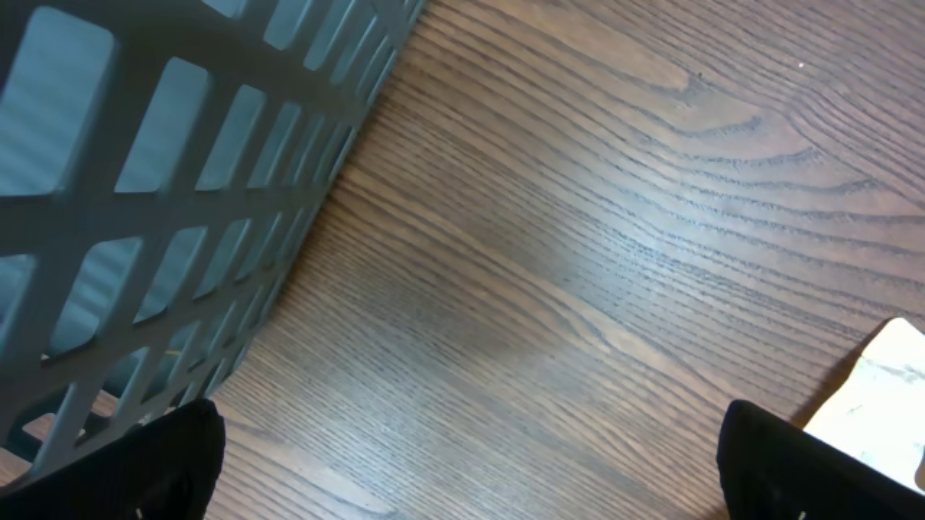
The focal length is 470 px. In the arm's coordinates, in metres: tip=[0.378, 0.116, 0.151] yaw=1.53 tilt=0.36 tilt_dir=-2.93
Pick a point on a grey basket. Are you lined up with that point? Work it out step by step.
Grey basket: at (178, 210)
Spot straight below the gripper: (490, 292)
Gap right in the picture ≈ -0.066 m
Gap up in the picture ≈ 0.043 m
Picture right, in the arm's axes = (cos(yaw), sin(yaw)) = (cos(1.53), sin(1.53)) = (0.041, 0.999)
Picture up, in the arm's axes = (-sin(yaw), cos(yaw)) = (-0.999, 0.041)
Move = gap right × picture right + gap up × picture up = -0.066 × (0.041, 0.999) + 0.043 × (-0.999, 0.041) = (-0.046, -0.064) m
Target = tip + move = (0.378, 0.116) + (-0.046, -0.064) = (0.332, 0.052) m
Distance to move = √((-0.046)² + (-0.064)²) = 0.079 m
Lined up (within 0.02 m)? 0.079 ≥ 0.02, so no
